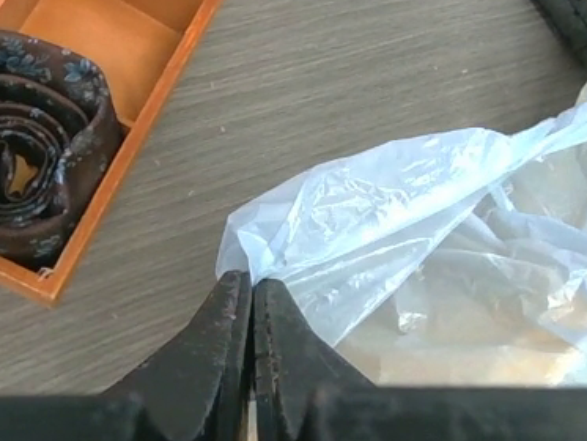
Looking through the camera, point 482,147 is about 0.17 metres away.
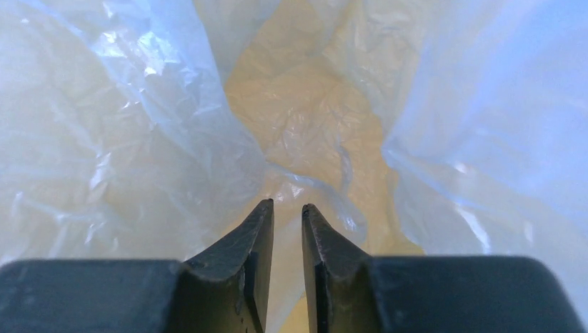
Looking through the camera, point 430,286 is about 0.03 metres away.
